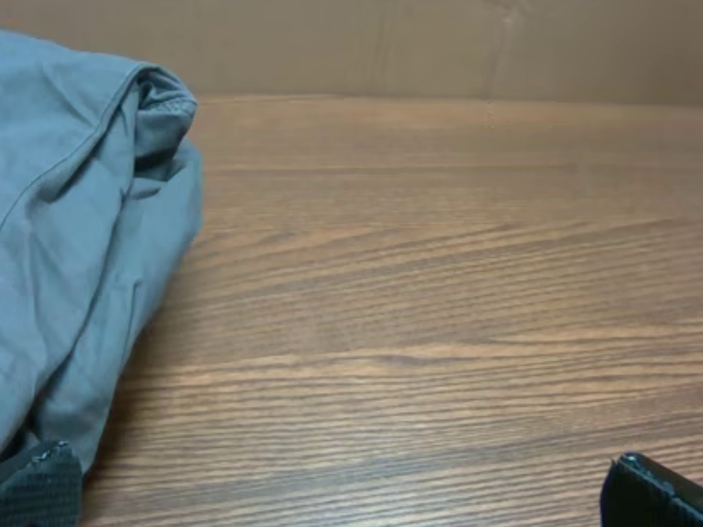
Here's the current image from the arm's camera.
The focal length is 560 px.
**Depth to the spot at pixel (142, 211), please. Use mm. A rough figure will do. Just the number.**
243

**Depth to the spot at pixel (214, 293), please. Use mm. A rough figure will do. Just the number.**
349

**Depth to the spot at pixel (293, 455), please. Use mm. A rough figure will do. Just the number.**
267

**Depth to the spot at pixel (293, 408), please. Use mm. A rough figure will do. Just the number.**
290

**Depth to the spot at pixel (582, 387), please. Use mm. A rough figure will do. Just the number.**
327

